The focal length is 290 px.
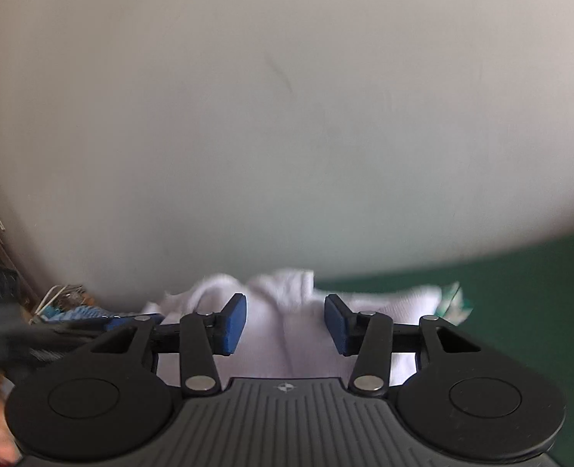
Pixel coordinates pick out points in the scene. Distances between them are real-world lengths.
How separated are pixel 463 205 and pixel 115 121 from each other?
1.298 feet

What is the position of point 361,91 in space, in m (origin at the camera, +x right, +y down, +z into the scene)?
(0.057, -0.110, 0.196)

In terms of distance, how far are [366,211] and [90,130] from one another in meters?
0.375

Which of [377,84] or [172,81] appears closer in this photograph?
[377,84]

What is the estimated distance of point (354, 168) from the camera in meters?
0.238

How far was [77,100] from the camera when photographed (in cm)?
28.5

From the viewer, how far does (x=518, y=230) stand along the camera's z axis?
0.208 m

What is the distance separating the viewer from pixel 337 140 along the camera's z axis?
228mm

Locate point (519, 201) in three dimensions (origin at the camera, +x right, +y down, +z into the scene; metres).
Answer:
(0.209, -0.028, 0.192)

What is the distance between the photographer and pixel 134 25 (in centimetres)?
20.5

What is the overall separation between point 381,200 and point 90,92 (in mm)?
376

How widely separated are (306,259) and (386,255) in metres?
0.090

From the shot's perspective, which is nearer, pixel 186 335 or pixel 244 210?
pixel 186 335

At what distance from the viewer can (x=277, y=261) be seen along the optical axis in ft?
1.113

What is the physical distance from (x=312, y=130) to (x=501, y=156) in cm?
16.4

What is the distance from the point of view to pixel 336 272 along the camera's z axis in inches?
12.51

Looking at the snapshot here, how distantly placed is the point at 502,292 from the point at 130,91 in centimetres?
42.9

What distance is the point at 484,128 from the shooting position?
0.567ft

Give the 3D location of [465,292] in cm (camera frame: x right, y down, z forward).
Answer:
(16.3, 5.4, 22.0)

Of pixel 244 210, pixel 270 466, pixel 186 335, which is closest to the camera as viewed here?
pixel 270 466

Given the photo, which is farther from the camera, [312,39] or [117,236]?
[117,236]

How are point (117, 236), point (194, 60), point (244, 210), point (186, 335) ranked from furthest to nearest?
point (117, 236)
point (244, 210)
point (194, 60)
point (186, 335)

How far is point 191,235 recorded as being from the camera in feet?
1.188
